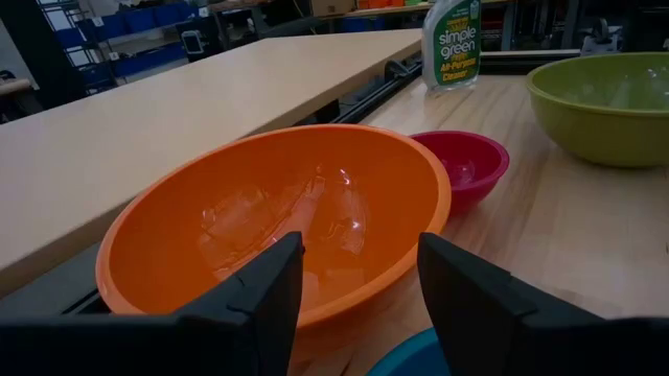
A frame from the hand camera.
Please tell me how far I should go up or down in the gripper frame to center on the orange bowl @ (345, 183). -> 1.6 in down.
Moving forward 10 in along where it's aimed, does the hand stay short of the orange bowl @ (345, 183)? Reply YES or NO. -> NO.
